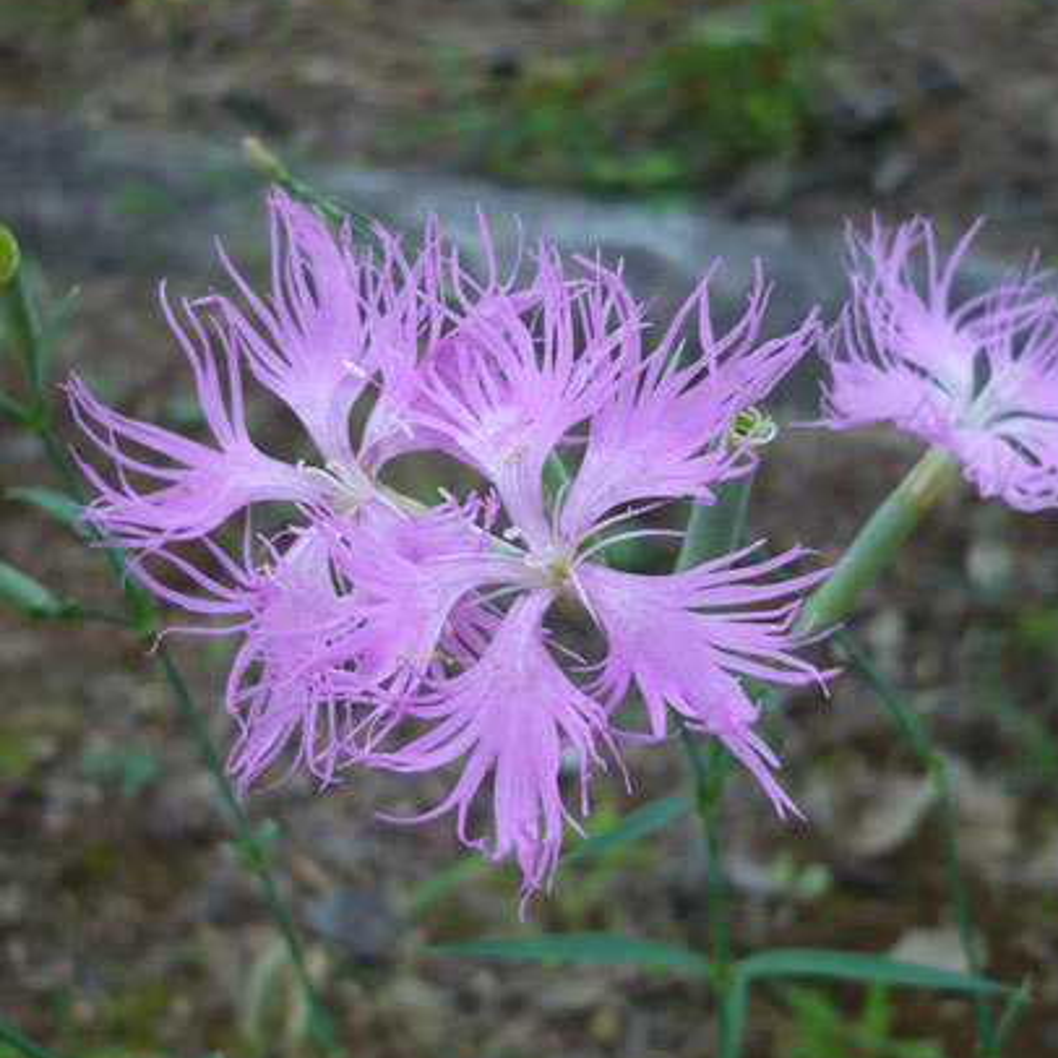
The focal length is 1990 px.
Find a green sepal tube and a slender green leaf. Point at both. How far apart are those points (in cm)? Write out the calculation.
Green sepal tube: at (879, 540), depth ~ 21.7 cm
Slender green leaf: at (582, 949), depth ~ 23.3 cm
Gap across the image ~ 5.8 cm
Depth gap = 23.3 - 21.7 = 1.6 cm
Distance = sqrt(gap across the image**2 + depth gap**2) = sqrt(5.8**2 + 1.6**2) = 6.0 cm
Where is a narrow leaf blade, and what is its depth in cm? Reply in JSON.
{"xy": [863, 970], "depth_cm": 22.4}
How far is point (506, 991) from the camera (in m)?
0.309
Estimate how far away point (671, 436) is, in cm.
19.2
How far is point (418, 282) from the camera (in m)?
0.198
